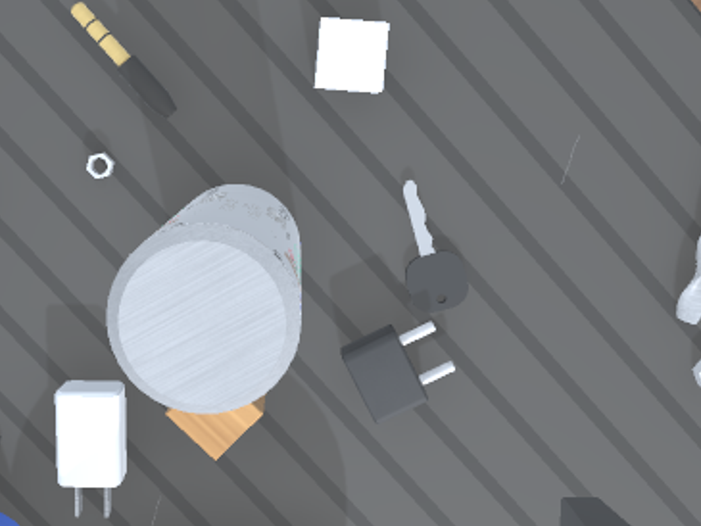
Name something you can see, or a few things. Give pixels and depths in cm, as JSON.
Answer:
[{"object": "can", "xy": [210, 302], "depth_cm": 22.6}, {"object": "plug", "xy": [91, 436], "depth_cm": 35.0}, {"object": "charger", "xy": [388, 371], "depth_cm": 35.4}, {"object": "nut", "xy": [91, 166], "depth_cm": 34.5}, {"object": "cube", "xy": [350, 54], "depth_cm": 32.3}, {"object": "key", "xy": [431, 265], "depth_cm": 36.2}]

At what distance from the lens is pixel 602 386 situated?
0.379m

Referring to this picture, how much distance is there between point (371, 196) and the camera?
1.177ft

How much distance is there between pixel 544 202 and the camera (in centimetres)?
36.3

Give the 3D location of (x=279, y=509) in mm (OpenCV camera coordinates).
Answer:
(-32, 108, 380)

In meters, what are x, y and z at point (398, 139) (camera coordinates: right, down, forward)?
(0.019, -0.051, 0.355)

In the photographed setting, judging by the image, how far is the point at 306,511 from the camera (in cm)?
38.1

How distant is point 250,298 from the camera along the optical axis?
0.227 m

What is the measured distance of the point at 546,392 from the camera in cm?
37.8

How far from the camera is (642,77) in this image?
1.171 ft

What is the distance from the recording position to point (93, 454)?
352mm
